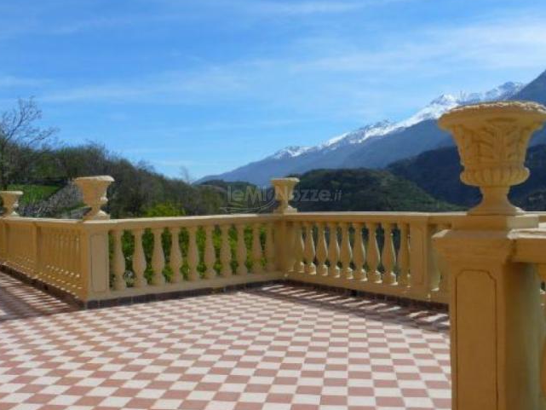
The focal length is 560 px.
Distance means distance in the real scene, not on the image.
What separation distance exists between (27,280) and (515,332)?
25.3 ft

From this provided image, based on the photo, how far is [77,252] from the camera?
21.4 ft

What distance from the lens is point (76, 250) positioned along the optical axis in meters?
6.58

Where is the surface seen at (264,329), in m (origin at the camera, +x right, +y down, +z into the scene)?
(-0.07, 1.08, 4.91)

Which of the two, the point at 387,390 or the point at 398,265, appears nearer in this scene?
the point at 387,390

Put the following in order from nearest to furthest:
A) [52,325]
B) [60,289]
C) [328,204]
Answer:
[52,325] < [60,289] < [328,204]

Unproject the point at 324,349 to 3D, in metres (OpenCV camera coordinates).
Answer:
(0.39, 1.08, 4.19)

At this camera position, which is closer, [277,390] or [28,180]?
[277,390]

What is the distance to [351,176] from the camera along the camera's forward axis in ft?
61.1

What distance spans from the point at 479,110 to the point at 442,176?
24675 millimetres

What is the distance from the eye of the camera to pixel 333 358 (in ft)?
13.0

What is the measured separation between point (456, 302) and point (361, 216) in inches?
162

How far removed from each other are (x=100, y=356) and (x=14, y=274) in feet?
19.0

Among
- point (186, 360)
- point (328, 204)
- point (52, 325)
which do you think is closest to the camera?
point (186, 360)

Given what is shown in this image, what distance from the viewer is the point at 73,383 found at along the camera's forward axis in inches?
140

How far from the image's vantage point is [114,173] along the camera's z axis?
24832 mm

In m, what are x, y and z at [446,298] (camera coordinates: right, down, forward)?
(1.64, 0.88, 5.30)

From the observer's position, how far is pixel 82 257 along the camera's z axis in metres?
6.28

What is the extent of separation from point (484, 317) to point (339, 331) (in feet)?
9.60

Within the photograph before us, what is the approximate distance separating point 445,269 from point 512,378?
3503 millimetres

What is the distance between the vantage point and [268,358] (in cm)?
401

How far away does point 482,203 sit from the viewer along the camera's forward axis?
2002mm

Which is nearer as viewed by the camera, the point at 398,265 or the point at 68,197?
the point at 398,265
